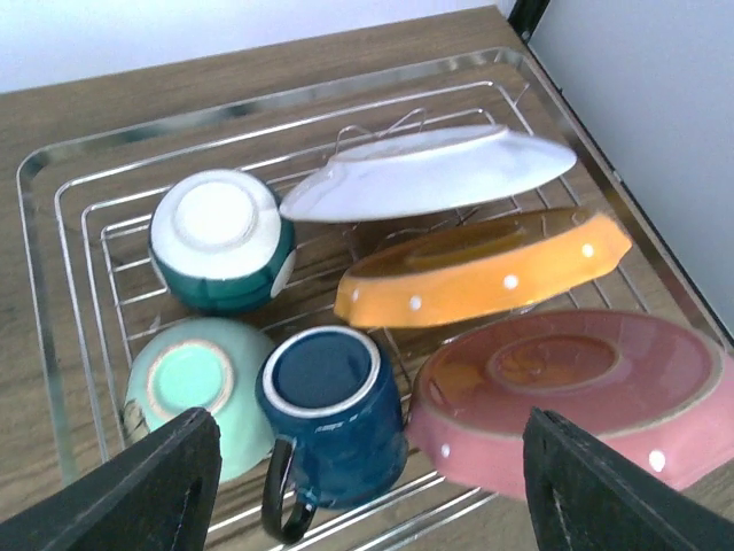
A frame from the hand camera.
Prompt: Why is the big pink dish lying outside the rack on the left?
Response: It's actually in the rack, on the right side.

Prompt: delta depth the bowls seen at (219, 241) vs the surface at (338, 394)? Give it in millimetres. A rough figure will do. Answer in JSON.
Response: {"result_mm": 61}

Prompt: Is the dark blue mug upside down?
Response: Yes, it's upside down.

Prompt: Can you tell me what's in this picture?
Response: A metal wire dish rack on a wooden surface holds upside-down cups or bowls and a dark blue mug on the left, with white, orange and pink dishes on the right, and two dark gripper fingers reach in from the bottom.

